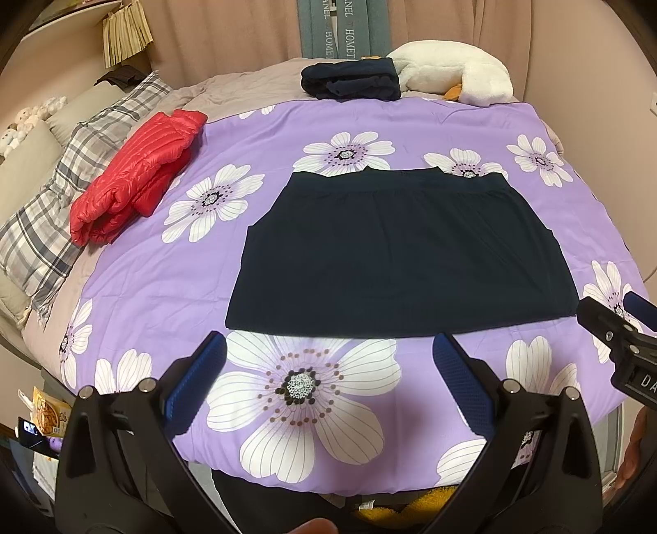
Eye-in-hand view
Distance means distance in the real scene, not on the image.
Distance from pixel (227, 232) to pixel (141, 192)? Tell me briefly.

Best guess: 334 mm.

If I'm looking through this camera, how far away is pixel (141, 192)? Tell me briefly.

Maybe 516 mm.

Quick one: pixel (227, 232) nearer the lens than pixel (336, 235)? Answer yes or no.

no

